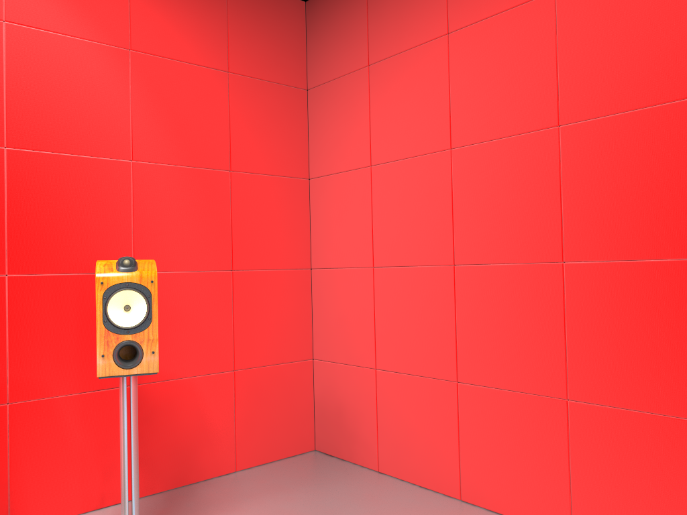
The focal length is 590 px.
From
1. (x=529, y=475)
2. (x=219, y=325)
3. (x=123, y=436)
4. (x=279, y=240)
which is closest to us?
(x=123, y=436)

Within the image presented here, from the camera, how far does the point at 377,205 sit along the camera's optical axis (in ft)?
9.52

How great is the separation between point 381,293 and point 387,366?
0.35 m

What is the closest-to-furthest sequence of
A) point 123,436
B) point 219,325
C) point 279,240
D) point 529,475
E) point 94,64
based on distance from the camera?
1. point 123,436
2. point 529,475
3. point 94,64
4. point 219,325
5. point 279,240

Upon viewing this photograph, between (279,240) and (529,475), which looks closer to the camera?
(529,475)

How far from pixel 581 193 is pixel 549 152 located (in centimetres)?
20

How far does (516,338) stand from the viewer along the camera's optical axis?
7.60 feet

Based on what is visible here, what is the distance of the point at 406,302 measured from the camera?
9.05ft

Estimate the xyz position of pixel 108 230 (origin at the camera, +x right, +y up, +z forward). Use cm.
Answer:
(-102, 12, 258)

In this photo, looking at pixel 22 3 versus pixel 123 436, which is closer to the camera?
pixel 123 436

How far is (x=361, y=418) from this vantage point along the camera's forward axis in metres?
2.99

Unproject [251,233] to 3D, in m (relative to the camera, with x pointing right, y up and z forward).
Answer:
(-0.47, 0.12, 3.06)

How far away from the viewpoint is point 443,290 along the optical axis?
8.50 feet

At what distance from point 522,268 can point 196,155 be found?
5.25 feet

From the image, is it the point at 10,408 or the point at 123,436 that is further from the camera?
the point at 10,408

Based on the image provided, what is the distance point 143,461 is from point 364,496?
99 centimetres

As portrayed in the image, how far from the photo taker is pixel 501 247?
2367 mm

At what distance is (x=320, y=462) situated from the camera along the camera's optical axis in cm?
307

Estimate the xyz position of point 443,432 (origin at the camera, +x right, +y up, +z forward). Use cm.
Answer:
(43, -77, 259)

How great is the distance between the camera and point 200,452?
2.83 meters

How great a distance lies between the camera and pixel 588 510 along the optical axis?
6.88 feet

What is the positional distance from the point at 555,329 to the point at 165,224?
1751 millimetres

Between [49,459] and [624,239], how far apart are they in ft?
7.66
